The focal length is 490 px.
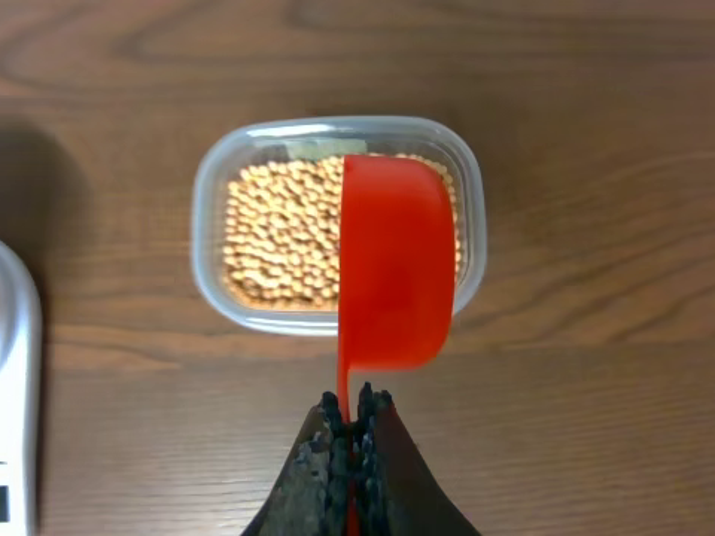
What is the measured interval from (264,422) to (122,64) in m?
0.288

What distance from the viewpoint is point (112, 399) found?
0.323 meters

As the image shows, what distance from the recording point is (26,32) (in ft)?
1.214

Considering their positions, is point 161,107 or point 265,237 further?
point 161,107

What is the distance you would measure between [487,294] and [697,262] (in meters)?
0.138

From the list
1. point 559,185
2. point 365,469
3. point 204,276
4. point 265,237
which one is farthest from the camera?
point 559,185

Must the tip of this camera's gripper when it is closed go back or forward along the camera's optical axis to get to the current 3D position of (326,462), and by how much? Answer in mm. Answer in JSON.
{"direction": "back", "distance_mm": 20}

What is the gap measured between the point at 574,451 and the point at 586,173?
7.23 inches

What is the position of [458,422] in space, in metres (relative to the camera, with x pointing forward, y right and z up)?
(0.314, 0.064, -0.099)

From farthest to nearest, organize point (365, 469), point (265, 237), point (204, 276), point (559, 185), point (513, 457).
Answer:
point (559, 185) → point (513, 457) → point (265, 237) → point (204, 276) → point (365, 469)

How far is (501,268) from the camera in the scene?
1.076 ft

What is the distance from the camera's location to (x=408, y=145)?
0.926ft

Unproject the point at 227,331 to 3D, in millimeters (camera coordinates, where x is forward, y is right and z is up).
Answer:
(327, -89, -43)

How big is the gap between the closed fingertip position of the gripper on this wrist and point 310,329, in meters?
0.168

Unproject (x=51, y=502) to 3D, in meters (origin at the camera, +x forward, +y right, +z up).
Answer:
(0.314, -0.206, -0.158)

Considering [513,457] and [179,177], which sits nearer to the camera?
[513,457]

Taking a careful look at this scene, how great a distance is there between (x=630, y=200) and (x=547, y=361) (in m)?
0.123

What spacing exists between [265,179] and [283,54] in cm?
12.5

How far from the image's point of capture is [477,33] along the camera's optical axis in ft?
1.165

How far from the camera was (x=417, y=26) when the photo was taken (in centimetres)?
35.8

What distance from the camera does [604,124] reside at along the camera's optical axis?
341mm

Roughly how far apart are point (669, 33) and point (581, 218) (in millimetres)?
152

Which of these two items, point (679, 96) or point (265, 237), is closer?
point (265, 237)

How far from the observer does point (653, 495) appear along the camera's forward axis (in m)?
0.303

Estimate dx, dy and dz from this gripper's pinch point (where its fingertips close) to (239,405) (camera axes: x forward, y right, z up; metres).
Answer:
(0.225, -0.075, -0.058)

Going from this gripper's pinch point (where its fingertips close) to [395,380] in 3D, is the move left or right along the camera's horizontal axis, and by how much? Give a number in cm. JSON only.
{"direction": "right", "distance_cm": 2.9}

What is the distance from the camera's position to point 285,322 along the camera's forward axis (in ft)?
0.843
